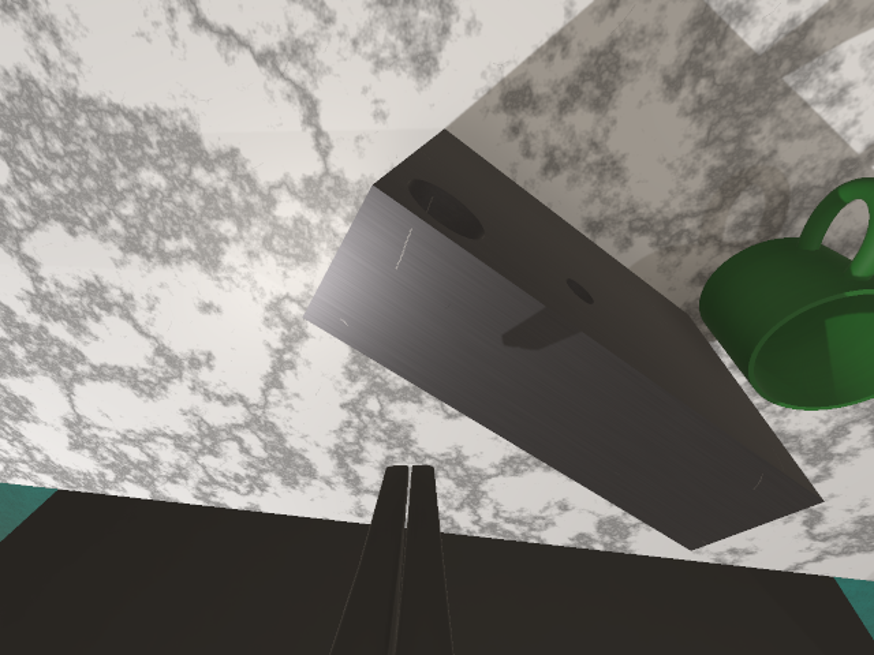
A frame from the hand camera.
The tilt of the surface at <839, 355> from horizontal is 90°.
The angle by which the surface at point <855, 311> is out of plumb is 0°.
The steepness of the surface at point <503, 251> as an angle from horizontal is 90°.
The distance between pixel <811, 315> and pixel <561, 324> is 0.24m.
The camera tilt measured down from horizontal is 55°.
